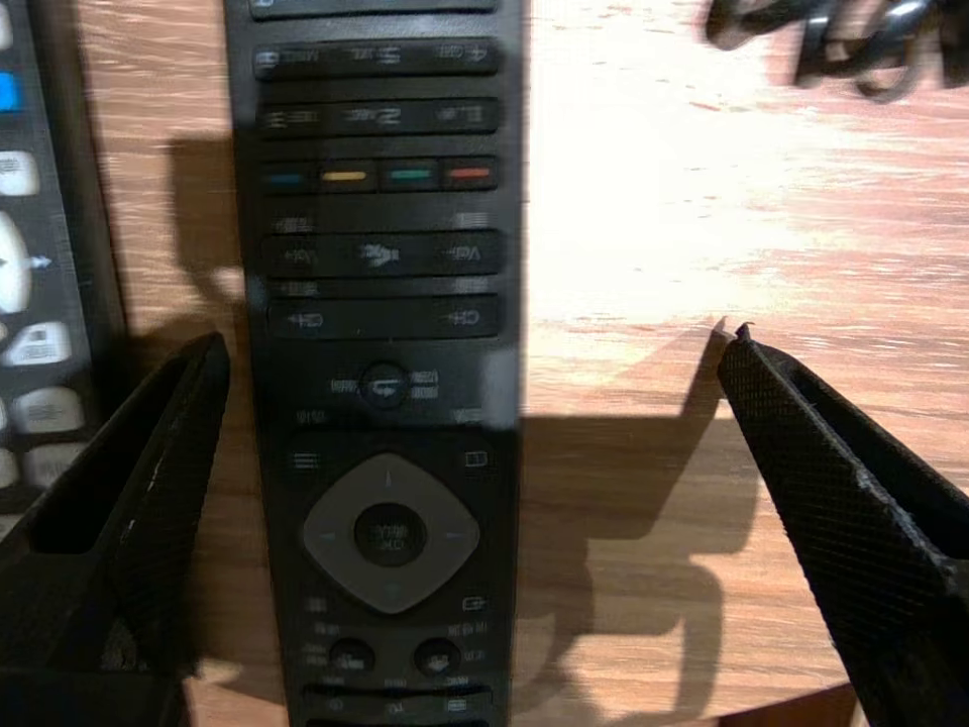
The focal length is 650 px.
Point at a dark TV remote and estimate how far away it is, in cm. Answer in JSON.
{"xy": [375, 82], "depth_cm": 10.3}
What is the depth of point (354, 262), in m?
0.110
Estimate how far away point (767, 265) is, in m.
0.121
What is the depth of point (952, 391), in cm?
12.4
